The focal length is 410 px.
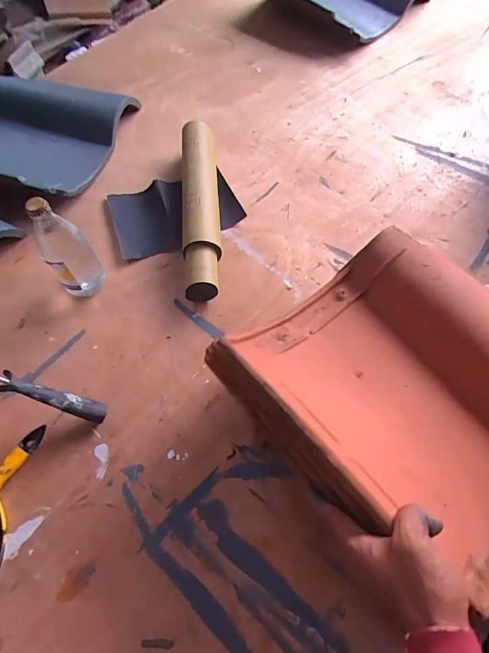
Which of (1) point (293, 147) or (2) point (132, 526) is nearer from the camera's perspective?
(2) point (132, 526)

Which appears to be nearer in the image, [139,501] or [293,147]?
[139,501]

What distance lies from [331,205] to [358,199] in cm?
5.2

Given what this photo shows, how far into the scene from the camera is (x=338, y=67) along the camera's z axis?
867mm

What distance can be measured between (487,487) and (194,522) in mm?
317

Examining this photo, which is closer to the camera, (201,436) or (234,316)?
(201,436)

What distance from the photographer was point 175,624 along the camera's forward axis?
43.8cm

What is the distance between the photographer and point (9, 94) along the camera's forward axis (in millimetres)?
834

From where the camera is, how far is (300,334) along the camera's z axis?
467 millimetres

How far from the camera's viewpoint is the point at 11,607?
451 millimetres

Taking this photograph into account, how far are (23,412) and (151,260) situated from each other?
0.294 metres

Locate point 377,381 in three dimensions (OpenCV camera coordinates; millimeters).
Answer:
(147, 61, 450)

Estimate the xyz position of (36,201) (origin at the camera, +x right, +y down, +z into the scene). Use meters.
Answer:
(-0.267, -0.160, 0.522)

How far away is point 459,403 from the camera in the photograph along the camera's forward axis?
0.438 metres

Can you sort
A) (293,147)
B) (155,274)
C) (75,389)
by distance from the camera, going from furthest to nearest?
(293,147), (155,274), (75,389)

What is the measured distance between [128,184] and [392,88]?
0.581 m

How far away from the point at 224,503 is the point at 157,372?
0.199 meters

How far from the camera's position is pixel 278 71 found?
85.8 centimetres

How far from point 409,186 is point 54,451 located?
2.302ft

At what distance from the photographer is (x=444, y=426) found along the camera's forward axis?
16.72 inches

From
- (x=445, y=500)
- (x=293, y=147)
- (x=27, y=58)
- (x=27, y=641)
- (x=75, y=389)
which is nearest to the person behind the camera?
(x=445, y=500)

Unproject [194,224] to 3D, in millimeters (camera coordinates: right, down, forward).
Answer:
(-78, -159, 634)

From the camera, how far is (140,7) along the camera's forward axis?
1500mm
